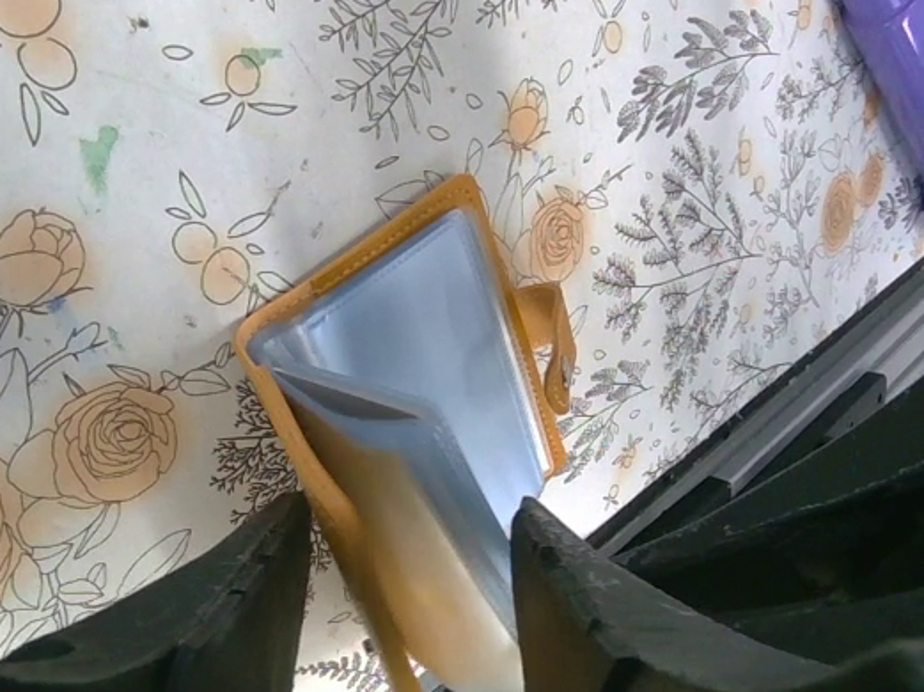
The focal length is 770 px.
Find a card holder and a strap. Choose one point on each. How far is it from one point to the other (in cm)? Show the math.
Card holder: pixel (368, 519), depth: about 14.0 cm
Strap: pixel (541, 297), depth: about 22.3 cm
Difference in the image plane: about 7.0 cm
Depth difference = 22.3 - 14.0 = 8.3 cm
Distance = sqrt(difference in the image plane^2 + depth difference^2) = sqrt(7.0^2 + 8.3^2) = 10.9 cm
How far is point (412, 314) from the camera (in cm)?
19.0
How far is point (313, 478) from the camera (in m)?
0.14
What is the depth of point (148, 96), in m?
0.15
